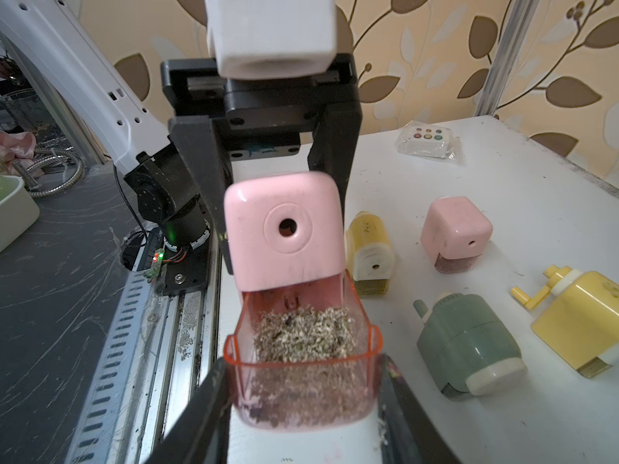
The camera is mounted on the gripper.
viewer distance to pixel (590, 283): 25.2 centimetres
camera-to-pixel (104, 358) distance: 30.6 centimetres
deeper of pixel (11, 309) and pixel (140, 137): Pixel (11, 309)
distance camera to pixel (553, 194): 47.3 centimetres
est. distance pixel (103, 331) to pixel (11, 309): 15.6 centimetres
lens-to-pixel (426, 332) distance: 26.6 centimetres
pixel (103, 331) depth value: 32.9 centimetres
